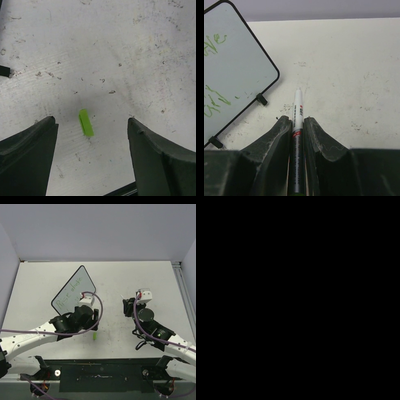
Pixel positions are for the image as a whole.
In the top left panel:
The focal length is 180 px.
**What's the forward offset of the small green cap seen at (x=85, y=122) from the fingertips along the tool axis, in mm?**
60

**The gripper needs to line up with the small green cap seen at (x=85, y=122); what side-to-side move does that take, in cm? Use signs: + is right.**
-1.2

